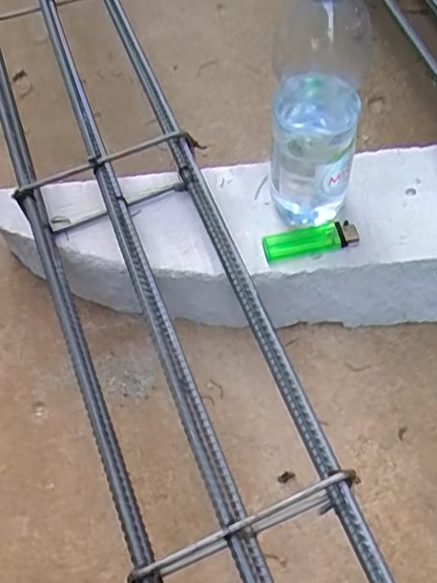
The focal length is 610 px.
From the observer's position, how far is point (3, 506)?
1.712 feet

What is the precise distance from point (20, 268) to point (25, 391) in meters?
0.131

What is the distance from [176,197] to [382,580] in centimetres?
35.3

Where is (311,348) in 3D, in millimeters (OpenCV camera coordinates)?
(86, 53, 567)

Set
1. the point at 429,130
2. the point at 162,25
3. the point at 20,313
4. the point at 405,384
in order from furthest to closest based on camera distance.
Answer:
the point at 162,25, the point at 429,130, the point at 20,313, the point at 405,384

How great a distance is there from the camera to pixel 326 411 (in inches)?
21.23

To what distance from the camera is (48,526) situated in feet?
1.678

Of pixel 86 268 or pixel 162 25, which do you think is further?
pixel 162 25

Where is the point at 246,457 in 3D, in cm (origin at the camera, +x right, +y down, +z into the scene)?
(2.4, 14.0, 52.3)

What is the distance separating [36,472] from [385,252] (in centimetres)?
35.0

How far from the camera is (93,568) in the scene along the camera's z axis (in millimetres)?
493

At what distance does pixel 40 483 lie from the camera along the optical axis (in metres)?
0.527

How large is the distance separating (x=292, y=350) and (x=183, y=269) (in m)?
0.129

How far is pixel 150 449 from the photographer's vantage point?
1.746 feet

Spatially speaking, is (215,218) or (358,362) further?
(358,362)

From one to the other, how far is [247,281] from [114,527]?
9.06 inches

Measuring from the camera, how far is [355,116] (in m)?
0.444

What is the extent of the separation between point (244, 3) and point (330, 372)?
1.736ft

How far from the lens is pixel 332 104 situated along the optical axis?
438 millimetres

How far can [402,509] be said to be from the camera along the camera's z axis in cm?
49.7

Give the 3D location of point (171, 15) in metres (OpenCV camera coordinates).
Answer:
(-0.059, -0.347, 0.770)

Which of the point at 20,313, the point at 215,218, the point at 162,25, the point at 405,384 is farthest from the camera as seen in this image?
the point at 162,25

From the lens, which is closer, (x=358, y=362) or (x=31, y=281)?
(x=358, y=362)
